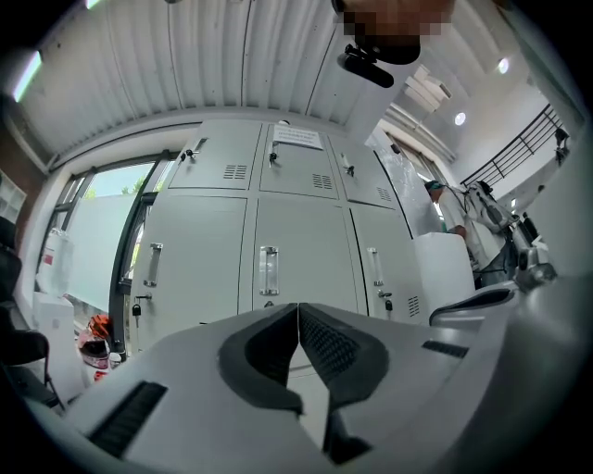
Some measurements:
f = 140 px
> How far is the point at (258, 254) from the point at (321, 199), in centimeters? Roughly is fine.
25
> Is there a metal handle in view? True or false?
True.
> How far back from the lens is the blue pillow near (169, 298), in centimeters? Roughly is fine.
Can't see any blue pillow.
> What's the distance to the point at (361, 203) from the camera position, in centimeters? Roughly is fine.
47
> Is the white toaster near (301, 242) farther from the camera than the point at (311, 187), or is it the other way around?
Not found.
